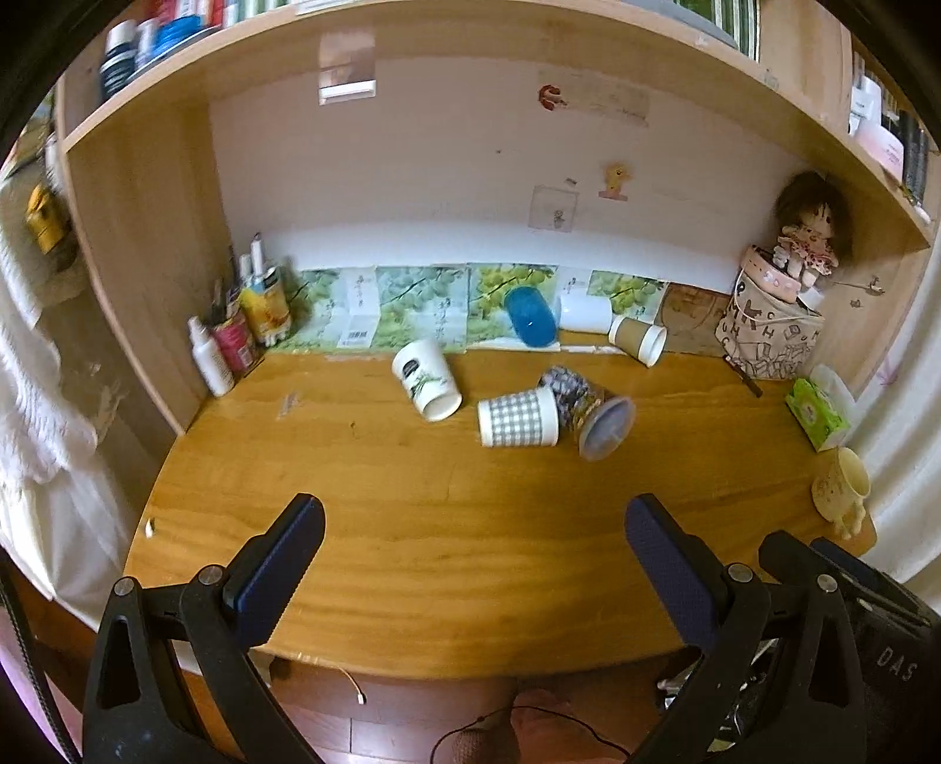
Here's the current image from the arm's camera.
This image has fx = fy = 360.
Determine whether the paper cup at pixel (419,364) or the white cup at pixel (576,311) is closer to the camera. Answer: the paper cup
1 inch: is the paper cup at pixel (419,364) wider than that? Write 1 for yes and 0 for no. Answer: 1
What's the biggest dimension of the paper cup at pixel (419,364)? Use inches. Answer: about 4.3 inches
Find the distance between the patterned bag and the camera. Use inches. Answer: about 19.3 inches
